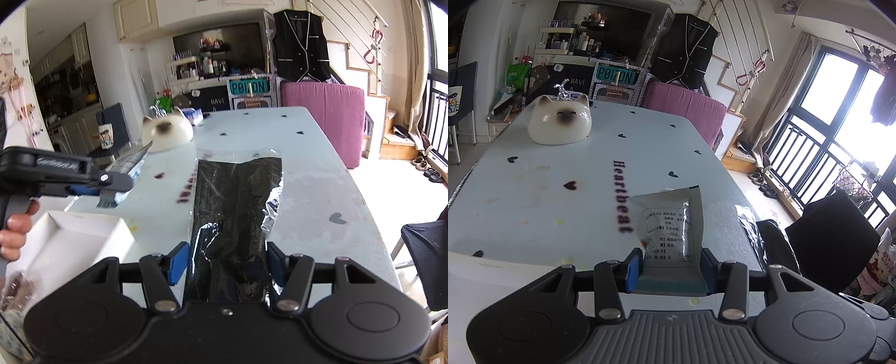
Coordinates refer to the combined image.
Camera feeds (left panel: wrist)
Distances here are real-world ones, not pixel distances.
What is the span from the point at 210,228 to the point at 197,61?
2054 millimetres

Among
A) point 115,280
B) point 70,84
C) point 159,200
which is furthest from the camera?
point 70,84

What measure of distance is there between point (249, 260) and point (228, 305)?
76 mm

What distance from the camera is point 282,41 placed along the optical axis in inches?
51.68

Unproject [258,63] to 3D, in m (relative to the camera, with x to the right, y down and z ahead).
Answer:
(0.320, -1.349, 1.840)

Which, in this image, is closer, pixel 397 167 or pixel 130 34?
pixel 130 34

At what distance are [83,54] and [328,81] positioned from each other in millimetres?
2573

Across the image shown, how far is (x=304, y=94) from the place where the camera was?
1.45 meters

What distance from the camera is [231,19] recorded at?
151.2 cm

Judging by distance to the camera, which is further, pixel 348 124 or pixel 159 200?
pixel 348 124

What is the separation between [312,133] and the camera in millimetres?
597

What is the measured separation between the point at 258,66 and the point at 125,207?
2.05 meters

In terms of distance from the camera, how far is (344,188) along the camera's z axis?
362 millimetres

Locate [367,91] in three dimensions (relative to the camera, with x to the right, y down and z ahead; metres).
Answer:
(1.293, -0.954, 1.428)

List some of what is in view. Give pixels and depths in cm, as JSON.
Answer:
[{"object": "black mask pack", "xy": [238, 202], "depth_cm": 16.1}]

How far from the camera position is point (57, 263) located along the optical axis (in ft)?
0.93

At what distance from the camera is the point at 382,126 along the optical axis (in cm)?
158.3

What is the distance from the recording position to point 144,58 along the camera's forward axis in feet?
6.24
